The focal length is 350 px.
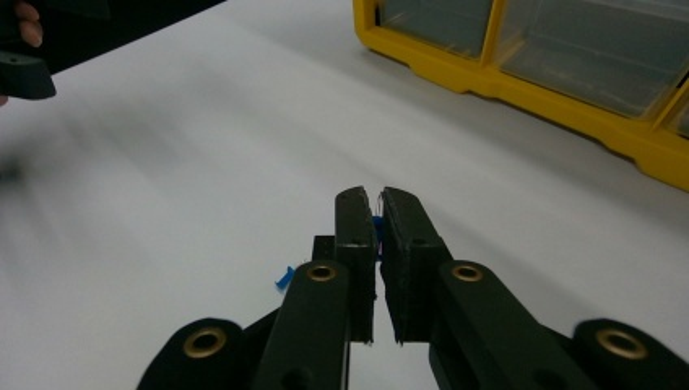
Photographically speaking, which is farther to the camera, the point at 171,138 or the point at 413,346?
the point at 171,138

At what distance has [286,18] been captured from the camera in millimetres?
433

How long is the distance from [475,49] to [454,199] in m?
0.131

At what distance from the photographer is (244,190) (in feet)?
0.842

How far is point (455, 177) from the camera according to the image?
24.4cm

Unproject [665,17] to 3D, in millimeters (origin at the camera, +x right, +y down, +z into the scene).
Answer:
(165, -91, 180)

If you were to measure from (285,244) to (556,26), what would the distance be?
22.4 cm

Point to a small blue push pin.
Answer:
(376, 223)

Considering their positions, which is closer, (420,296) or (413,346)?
(420,296)

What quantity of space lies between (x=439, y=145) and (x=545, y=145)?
75 mm

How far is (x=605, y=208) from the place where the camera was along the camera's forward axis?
0.708 feet

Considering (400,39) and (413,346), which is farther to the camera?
(400,39)

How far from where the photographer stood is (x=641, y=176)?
22.9 centimetres

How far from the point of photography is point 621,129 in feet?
0.740

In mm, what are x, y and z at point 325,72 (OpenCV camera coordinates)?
(-18, -120, 346)

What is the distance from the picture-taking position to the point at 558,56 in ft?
0.778

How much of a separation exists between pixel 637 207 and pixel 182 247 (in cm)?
28.6

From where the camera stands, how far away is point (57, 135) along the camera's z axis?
0.324m
